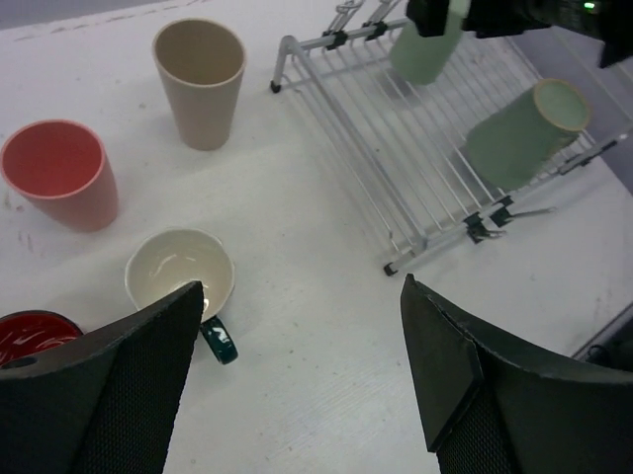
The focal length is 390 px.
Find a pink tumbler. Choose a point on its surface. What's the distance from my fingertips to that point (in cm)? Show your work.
Where the fingertips would meet: pixel (301, 303), depth ≈ 14.8 cm
Pink tumbler: pixel (53, 160), depth ≈ 35.6 cm
Ahead = object depth − fingertip depth = 35.6 − 14.8 = 20.8 cm
Right of the fingertips ≈ -24.3 cm
Down from the fingertips ≈ -9.9 cm
Straight-line distance = √(ahead² + right² + down²) = √(20.8² + (-24.3)² + (-9.9)²) = 33.5 cm
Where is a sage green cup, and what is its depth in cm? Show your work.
Pixel: (510, 145)
Edges: (505, 108), (550, 157)
Apparent size = √((550 − 505)² + (157 − 108)²) = 67 px
True size ≈ 7.9 cm
Distance from the camera = focal length × true size / apparent size = 390 × 7.9 / 67 = 46.0 cm
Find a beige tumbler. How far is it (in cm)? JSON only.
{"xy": [199, 53], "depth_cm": 40.8}
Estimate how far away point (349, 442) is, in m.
0.396
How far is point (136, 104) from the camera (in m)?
0.474
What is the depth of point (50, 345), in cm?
32.3
